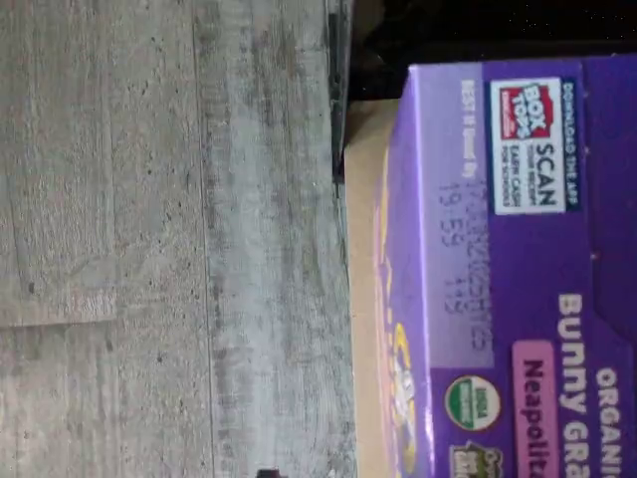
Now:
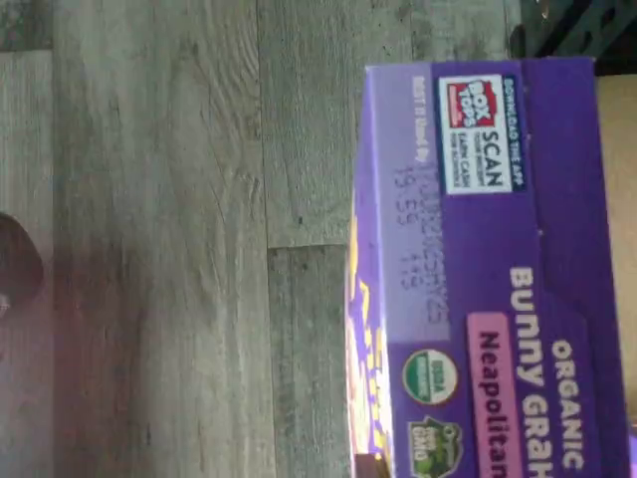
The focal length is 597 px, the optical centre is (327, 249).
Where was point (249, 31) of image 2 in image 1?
out of view
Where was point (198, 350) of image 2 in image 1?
out of view
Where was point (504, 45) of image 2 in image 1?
[321, 40]
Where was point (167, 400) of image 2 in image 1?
out of view
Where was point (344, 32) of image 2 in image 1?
[97, 16]
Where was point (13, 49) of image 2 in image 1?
out of view
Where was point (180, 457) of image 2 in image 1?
out of view
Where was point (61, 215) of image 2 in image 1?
out of view
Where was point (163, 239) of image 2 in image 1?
out of view
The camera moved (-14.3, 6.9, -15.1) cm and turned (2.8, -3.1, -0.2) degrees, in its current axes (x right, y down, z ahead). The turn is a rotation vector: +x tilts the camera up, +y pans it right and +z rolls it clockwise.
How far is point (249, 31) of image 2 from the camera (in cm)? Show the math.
Same point in image 1: out of view, so can't triangulate
Depth ~ 56.0 cm
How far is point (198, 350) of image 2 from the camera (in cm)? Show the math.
Same point in image 1: out of view, so can't triangulate
Depth ~ 53.4 cm
